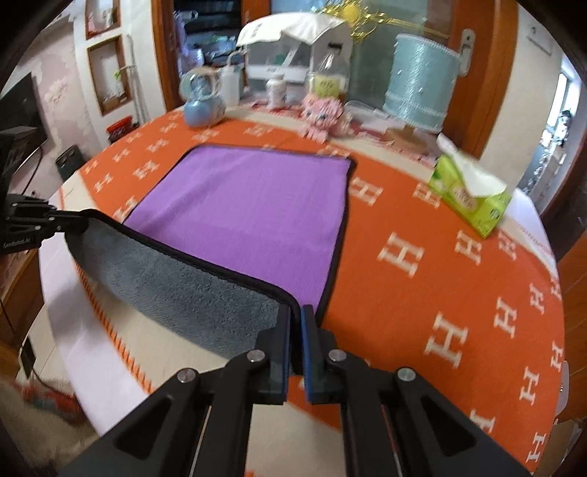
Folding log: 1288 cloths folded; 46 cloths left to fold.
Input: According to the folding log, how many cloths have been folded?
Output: 1288 cloths
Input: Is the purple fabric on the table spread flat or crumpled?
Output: Spread flat
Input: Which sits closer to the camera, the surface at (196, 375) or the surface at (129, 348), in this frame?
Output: The surface at (196, 375)
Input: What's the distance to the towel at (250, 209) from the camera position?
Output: Approximately 0.260 metres
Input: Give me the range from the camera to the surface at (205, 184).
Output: Approximately 0.290 metres
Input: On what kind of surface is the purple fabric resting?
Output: It is resting on a table covered with an orange and white patterned tablecloth.
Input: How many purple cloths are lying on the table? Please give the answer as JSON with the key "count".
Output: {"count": 1}
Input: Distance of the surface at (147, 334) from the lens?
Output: Approximately 0.169 metres
